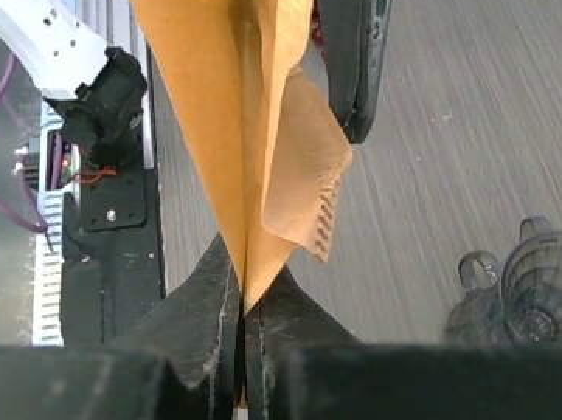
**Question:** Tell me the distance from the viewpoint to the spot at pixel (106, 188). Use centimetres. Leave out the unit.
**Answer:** 64.7

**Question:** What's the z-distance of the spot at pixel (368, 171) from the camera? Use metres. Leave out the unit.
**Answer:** 0.667

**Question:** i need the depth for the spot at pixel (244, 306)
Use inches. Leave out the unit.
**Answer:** 3.9

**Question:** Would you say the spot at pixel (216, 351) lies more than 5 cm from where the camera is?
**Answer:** yes

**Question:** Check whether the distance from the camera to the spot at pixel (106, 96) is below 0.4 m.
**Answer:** no

